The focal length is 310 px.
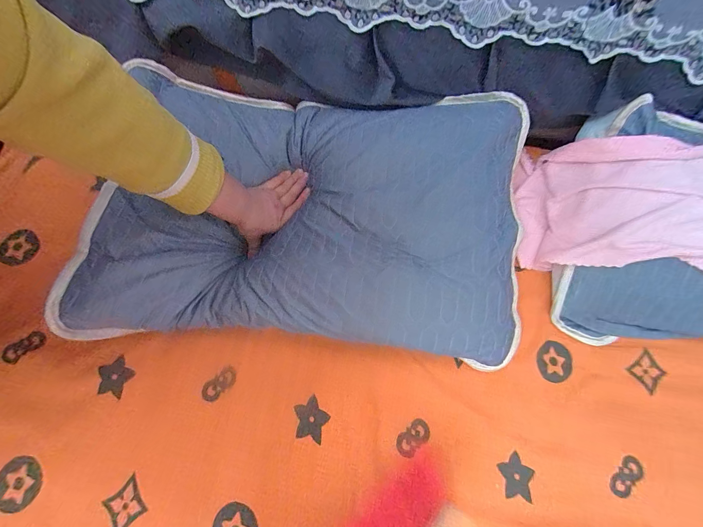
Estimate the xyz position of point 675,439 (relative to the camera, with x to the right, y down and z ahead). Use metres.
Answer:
(0.468, 0.254, 0.452)

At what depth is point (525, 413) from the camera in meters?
0.456

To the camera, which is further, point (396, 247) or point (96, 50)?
point (396, 247)

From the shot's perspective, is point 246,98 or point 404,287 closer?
point 404,287

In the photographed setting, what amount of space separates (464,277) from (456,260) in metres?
0.025

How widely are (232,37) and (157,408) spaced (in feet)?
1.822

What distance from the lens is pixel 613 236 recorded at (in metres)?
0.464

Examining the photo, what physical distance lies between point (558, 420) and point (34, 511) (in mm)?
714

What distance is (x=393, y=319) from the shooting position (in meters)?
0.416

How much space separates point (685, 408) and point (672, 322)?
0.128 metres

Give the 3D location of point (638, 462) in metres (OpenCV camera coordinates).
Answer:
(0.402, 0.279, 0.439)

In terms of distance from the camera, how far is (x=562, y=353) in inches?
19.13

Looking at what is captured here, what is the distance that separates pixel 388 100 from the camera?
1.684 feet

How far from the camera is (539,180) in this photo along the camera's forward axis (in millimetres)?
548

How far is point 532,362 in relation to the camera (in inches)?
19.01

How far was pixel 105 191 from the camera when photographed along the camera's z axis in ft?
1.414

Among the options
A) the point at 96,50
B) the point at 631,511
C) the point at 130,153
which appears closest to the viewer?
the point at 96,50

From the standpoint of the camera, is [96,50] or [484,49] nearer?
[96,50]

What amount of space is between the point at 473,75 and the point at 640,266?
378 mm

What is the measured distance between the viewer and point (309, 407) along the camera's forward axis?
44.3 cm

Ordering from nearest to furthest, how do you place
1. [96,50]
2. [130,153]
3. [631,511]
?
[96,50]
[130,153]
[631,511]

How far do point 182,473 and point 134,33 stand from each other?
2.164 ft

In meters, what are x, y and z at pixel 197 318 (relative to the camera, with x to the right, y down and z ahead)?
(-0.226, 0.080, 0.460)
